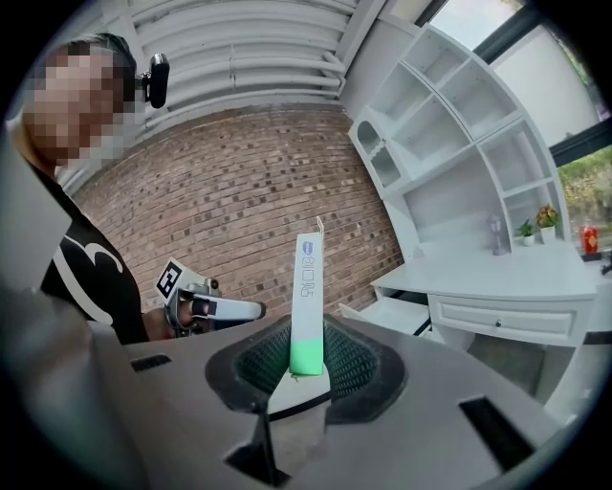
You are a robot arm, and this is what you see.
What's the camera's distance to the surface at (187, 151)?

About 81.1 cm.

depth check: the surface at (396, 303) vs the surface at (298, 192), which is farther

The surface at (298, 192).

How far into the scene is the surface at (320, 339), counting from the camera?

About 9.5 cm.

